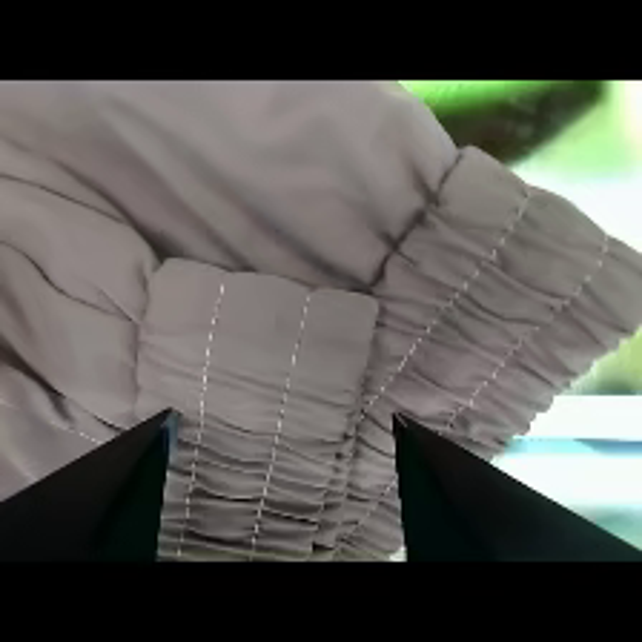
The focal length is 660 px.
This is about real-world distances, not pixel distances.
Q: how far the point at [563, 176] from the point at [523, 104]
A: 19 mm
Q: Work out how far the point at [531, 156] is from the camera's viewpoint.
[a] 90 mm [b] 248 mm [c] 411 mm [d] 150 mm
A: d
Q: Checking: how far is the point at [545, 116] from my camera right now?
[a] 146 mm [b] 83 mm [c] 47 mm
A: a
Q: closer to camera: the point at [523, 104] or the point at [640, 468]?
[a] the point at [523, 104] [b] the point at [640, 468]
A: a
